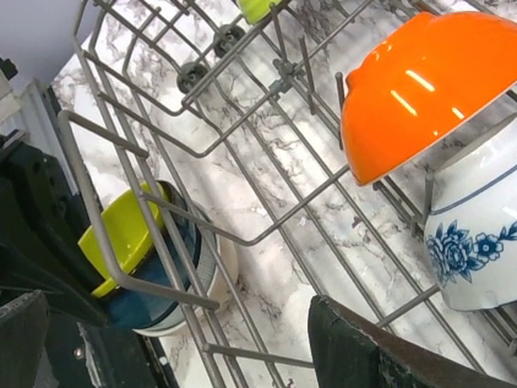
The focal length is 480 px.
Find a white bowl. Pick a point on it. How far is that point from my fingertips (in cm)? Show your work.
Where the fingertips would meet: pixel (174, 306), depth ≈ 14.9 cm
White bowl: pixel (504, 224), depth ≈ 19.2 cm
Forward = object depth − fingertip depth = 19.2 − 14.9 = 4.3 cm
Right of the fingertips ≈ 13.1 cm
Down from the fingertips ≈ -2.7 cm
Distance = √(forward² + right² + down²) = √(4.3² + 13.1² + (-2.7)²) = 14.0 cm
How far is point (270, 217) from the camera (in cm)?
42.0
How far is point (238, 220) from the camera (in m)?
0.44
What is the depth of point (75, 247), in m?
0.31
